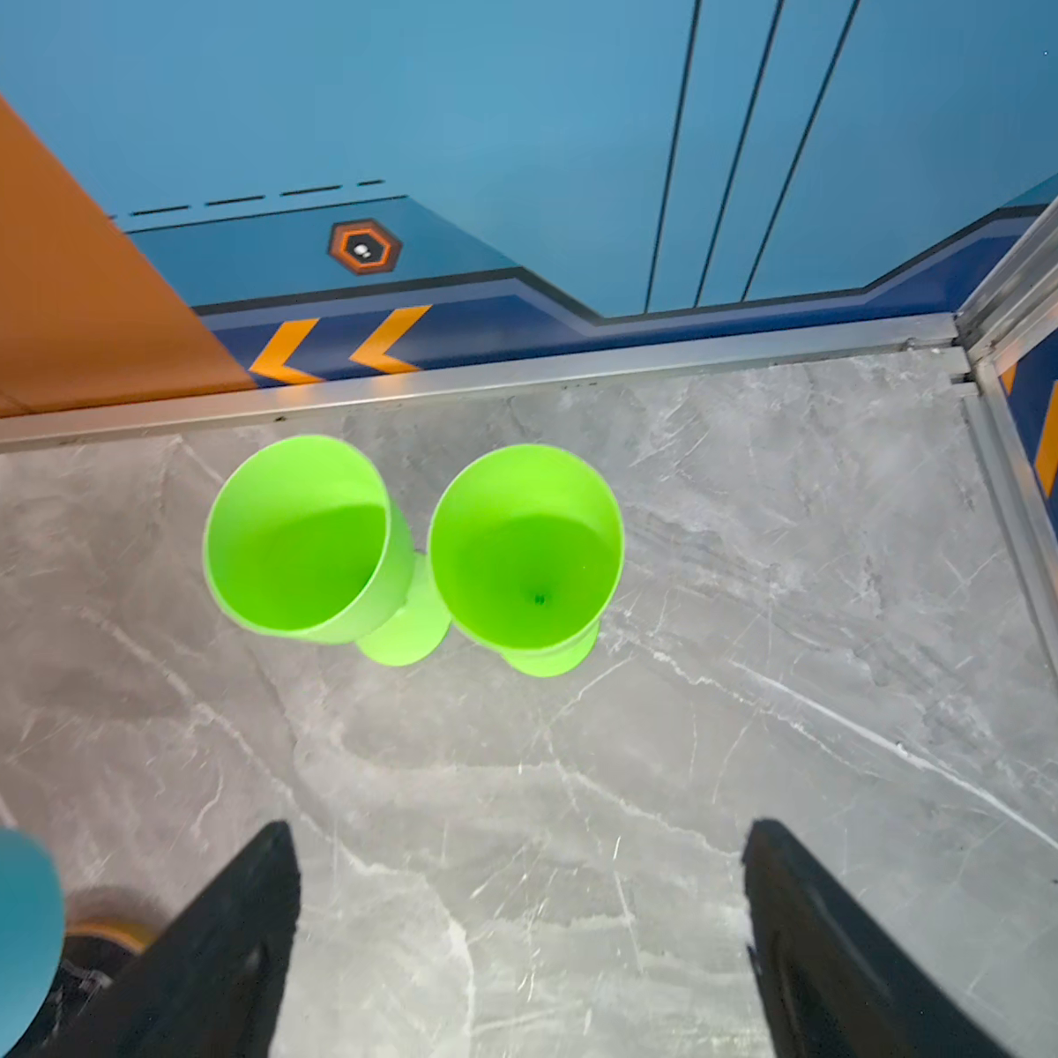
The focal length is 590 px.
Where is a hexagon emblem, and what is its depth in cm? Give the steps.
Location: (367, 248)
Edges: (329, 246), (401, 246)
Size in pixels = 401 - 329 = 72 px
Real size ≈ 4.5 cm
Distance from the camera = focal length × real size / size in pixels = 590 × 4.5 / 72 = 36.9 cm
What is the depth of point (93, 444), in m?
0.474
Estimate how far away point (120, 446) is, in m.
0.472
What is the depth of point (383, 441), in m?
0.454
